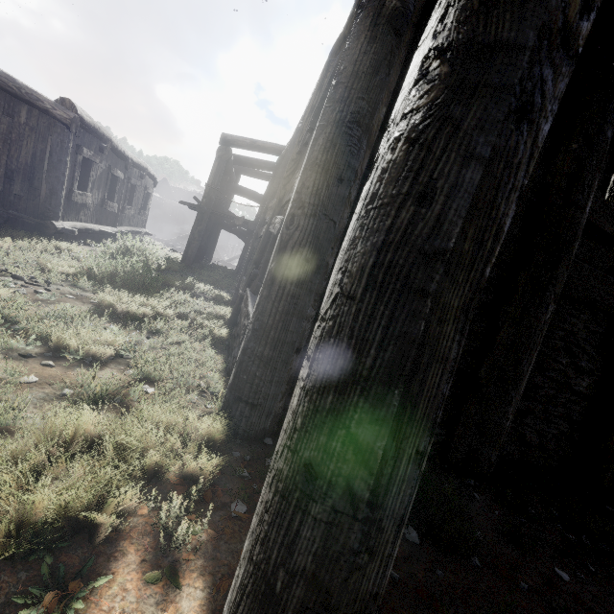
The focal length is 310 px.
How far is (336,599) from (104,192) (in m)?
12.6

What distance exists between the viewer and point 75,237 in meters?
9.01

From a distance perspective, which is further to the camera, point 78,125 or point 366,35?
point 78,125

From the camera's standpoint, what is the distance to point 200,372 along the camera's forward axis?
3.62 m

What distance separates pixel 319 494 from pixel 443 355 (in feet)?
1.46

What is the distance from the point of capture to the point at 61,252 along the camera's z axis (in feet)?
22.5

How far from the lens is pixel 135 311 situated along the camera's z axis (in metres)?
4.44

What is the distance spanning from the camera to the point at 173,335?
432 centimetres

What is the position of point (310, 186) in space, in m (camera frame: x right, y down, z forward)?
(0.03, -1.03, 2.62)

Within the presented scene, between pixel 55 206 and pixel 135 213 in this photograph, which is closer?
pixel 55 206

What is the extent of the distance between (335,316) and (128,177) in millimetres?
14298

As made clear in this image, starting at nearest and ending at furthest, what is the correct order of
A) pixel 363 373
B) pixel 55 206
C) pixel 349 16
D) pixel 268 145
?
pixel 363 373, pixel 349 16, pixel 55 206, pixel 268 145

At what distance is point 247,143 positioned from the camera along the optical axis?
1127 cm

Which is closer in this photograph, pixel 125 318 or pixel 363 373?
pixel 363 373

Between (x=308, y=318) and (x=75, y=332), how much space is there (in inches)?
98.8

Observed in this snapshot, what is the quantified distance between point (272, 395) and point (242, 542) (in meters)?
1.11

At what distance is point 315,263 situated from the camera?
104 inches

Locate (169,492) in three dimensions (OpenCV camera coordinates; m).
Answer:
(-0.78, 1.06, 1.75)

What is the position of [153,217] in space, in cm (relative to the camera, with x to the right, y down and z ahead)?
(-2419, -1418, 4853)

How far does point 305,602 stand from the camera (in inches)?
28.7

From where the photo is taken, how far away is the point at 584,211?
126 inches

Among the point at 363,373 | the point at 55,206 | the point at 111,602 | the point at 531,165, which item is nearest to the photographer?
the point at 363,373

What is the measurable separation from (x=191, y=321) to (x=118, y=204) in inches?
376
